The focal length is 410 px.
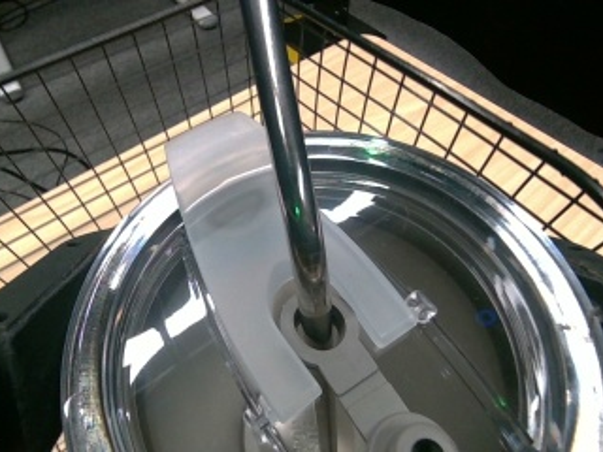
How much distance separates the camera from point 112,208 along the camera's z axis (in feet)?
1.004

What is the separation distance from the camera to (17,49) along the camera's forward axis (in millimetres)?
1483

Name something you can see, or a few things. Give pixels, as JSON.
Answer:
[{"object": "metal straw", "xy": [287, 161]}]

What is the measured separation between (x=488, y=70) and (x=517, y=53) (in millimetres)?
151

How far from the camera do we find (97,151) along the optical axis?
1.196 metres

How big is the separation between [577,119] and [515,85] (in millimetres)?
203

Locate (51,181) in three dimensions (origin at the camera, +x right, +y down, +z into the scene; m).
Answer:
(-0.726, -0.129, 1.140)

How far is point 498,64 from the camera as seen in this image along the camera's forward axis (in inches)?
50.69

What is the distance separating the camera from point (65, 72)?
1.404 m

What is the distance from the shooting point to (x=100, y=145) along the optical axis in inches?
47.61

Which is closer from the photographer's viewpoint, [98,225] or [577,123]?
[98,225]

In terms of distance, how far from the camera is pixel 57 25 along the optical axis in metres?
1.580

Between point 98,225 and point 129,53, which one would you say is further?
point 129,53

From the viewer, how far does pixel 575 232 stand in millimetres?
297

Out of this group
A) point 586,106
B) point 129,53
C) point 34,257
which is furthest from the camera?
point 129,53

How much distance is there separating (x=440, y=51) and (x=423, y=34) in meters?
0.115

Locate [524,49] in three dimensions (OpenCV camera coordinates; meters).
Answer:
(0.629, -0.499, 1.181)

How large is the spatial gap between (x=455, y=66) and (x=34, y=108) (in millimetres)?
1403
